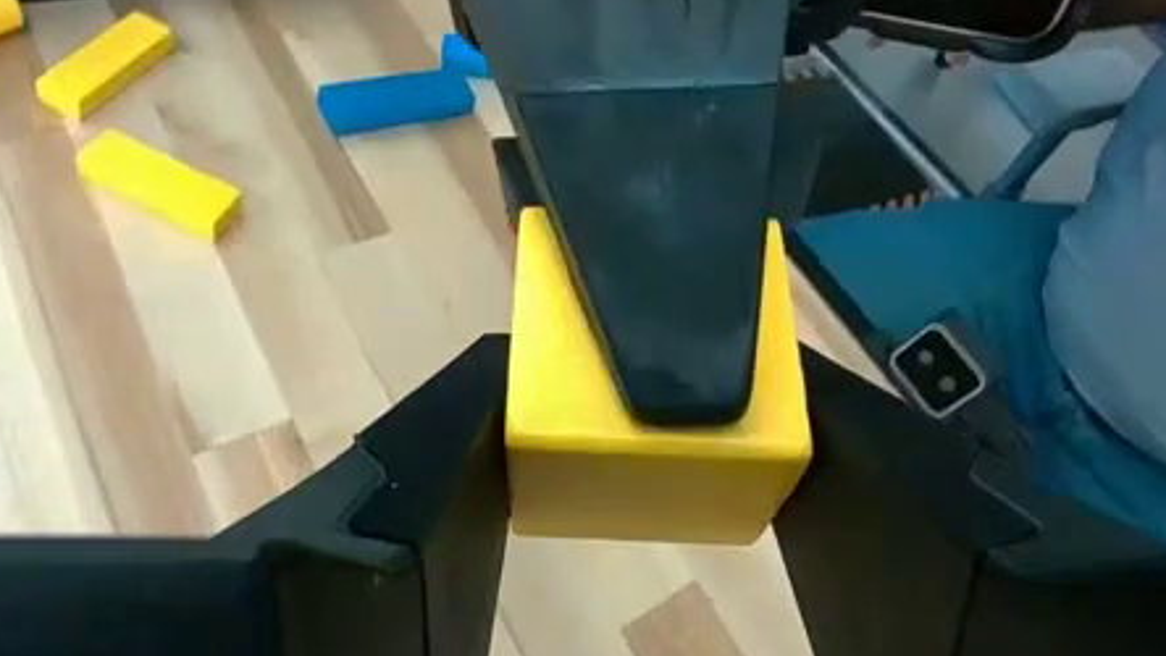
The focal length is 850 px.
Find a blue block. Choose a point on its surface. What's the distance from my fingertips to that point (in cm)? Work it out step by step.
Where the fingertips would meet: pixel (632, 369), depth ≈ 11.0 cm
Blue block: pixel (426, 95), depth ≈ 52.0 cm
Forward = object depth - fingertip depth = 52.0 - 11.0 = 41.0 cm
Right of the fingertips ≈ -8.8 cm
Down from the fingertips ≈ -9.6 cm
Distance = √(forward² + right² + down²) = √(41.0² + (-8.8)² + (-9.6)²) = 43.0 cm
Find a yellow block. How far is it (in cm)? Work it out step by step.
Pixel: (122, 53)
Edges: (49, 106), (158, 24)
Apparent size = √((158 - 49)² + (106 - 24)²) = 136 px
Actual size ≈ 7.6 cm
Depth = focal length × actual size / apparent size = 850 × 7.6 / 136 = 47.5 cm
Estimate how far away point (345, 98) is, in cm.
49.4
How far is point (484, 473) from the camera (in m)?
0.079
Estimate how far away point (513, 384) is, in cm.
8.6
